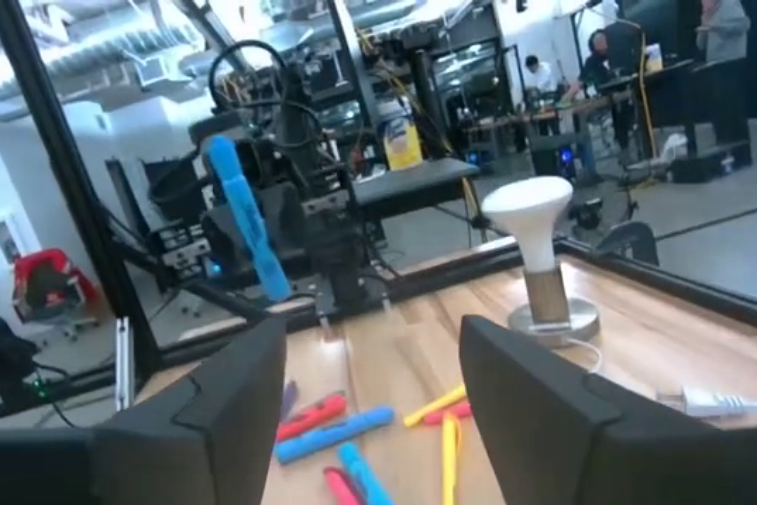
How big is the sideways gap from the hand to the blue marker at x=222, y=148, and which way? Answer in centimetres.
Should be 8.6 cm left.
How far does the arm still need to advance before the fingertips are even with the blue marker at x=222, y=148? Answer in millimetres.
Approx. 218 mm.
